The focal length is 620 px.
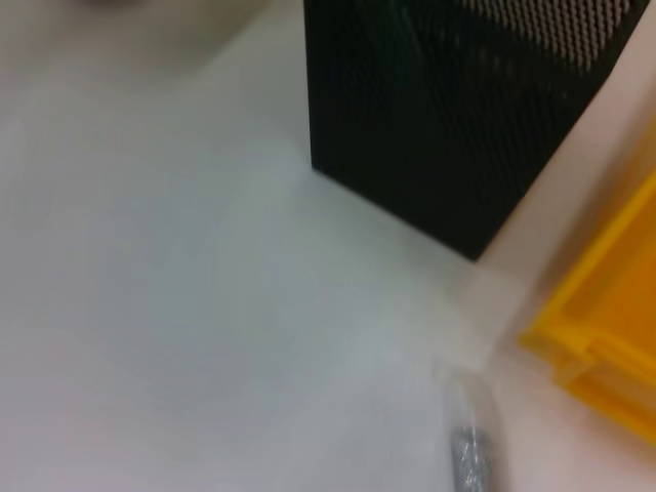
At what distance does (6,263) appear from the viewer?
22.4 cm

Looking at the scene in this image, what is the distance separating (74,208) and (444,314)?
0.463ft

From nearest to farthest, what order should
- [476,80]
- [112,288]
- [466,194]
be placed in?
[476,80]
[466,194]
[112,288]

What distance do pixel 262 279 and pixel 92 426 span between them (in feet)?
0.242

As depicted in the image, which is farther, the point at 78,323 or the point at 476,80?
the point at 78,323

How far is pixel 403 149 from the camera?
0.183m

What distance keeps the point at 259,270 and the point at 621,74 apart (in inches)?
6.55

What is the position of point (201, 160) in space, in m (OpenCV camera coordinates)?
(-0.051, -0.033, 0.239)

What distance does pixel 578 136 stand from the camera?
0.802 feet

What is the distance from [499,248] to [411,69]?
9.9cm

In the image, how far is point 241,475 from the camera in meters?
0.202

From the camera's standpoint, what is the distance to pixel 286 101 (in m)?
0.248

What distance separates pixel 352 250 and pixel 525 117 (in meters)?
0.097

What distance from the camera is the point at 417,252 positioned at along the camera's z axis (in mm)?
228

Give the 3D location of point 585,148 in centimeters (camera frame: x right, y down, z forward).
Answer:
(9.7, -3.9, 24.3)

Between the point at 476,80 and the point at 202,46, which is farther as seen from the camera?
the point at 202,46

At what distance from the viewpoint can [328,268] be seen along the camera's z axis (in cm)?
22.5

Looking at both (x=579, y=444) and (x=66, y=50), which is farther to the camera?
(x=66, y=50)

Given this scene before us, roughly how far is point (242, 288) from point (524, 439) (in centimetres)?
10.8

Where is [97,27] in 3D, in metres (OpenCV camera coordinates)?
(-0.098, -0.091, 0.258)

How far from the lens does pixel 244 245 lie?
0.228 meters

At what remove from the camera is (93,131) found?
243mm

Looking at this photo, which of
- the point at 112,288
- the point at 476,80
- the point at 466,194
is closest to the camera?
the point at 476,80
